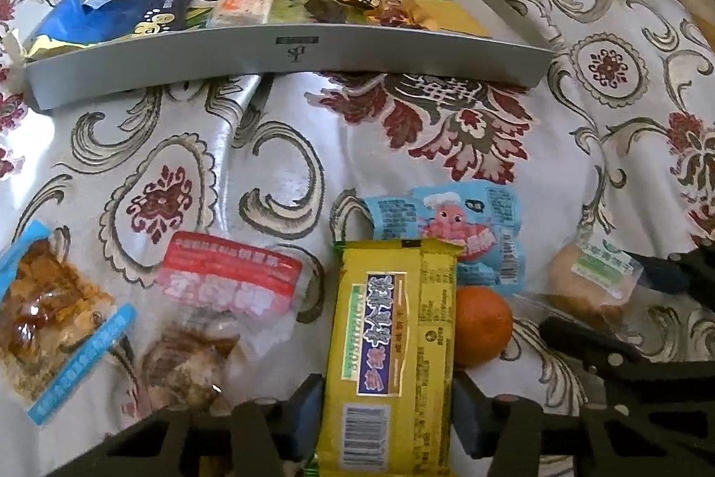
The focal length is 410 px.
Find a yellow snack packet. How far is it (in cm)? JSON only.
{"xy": [384, 436], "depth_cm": 13.1}
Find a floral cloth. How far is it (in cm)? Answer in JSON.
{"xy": [634, 142], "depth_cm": 25.2}
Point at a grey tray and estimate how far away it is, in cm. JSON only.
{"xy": [515, 53], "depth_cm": 23.0}
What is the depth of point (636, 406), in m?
0.134
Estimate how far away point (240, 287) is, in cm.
14.7
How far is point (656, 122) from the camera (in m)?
0.240
